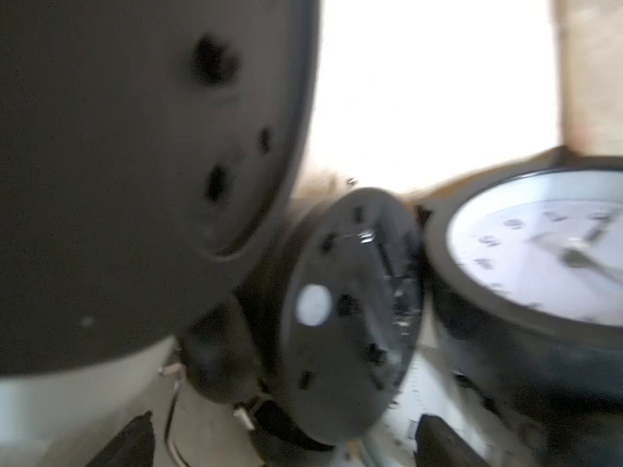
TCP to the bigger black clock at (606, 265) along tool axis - 4.0 centimetres.
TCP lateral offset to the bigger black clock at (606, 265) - Right by 11.5 centimetres.
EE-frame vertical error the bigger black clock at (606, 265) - Up by 2.9 centimetres.
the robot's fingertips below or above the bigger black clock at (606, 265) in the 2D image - Below.
